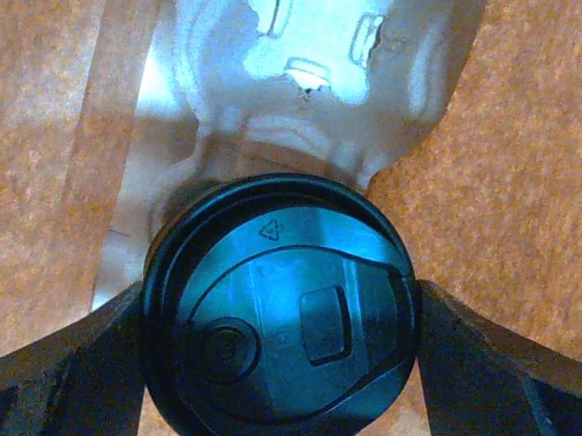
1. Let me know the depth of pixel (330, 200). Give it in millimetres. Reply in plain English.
The camera sees pixel (330, 200) at a depth of 148 mm.
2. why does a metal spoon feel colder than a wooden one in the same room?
metal conducts heat away from your hand faster than wood does.
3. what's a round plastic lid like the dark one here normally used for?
covering a drink cup to prevent spills
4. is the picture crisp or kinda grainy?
kinda grainy
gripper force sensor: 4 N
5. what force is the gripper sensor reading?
4 N
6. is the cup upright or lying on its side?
it looks upright, with its lid facing the camera.
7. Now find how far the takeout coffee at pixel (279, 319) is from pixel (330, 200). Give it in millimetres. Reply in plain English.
The distance separating pixel (330, 200) and the takeout coffee at pixel (279, 319) is roughly 42 mm.
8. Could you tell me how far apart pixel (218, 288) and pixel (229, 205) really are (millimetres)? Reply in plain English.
The straight-line distance between pixel (218, 288) and pixel (229, 205) is 26 mm.
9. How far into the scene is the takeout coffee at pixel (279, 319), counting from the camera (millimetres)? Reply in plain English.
The z-distance from the camera to the takeout coffee at pixel (279, 319) is 128 mm.
